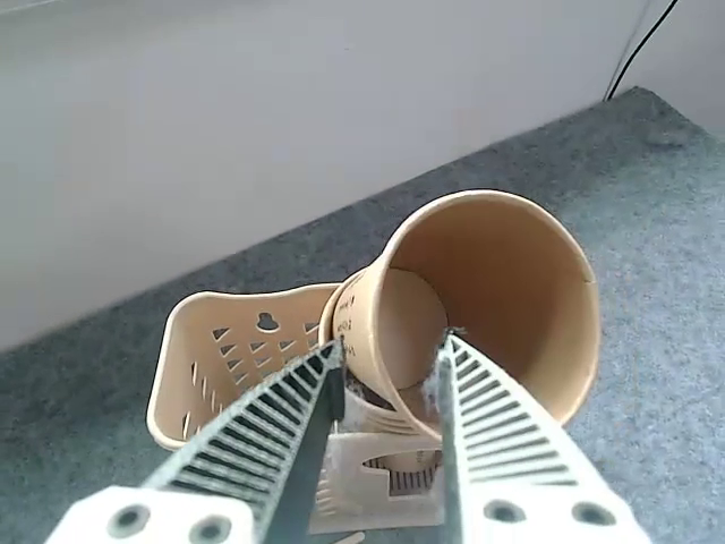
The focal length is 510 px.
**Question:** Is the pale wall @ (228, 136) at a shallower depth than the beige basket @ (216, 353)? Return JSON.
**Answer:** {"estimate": false}

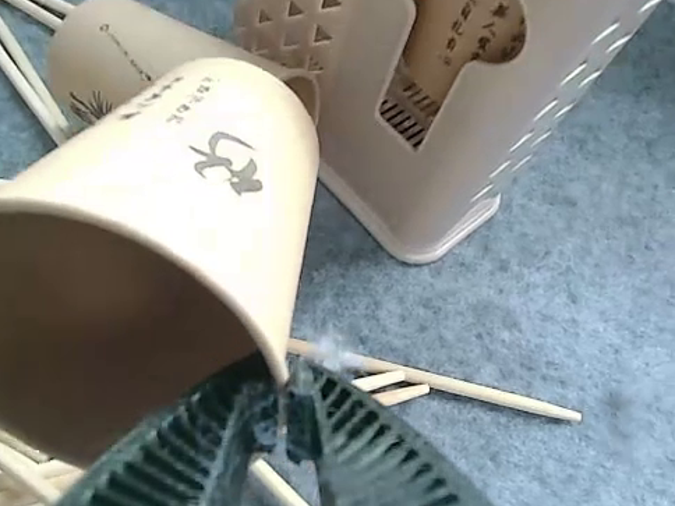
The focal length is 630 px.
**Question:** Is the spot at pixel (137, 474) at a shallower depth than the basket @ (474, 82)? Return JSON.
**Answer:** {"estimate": true}

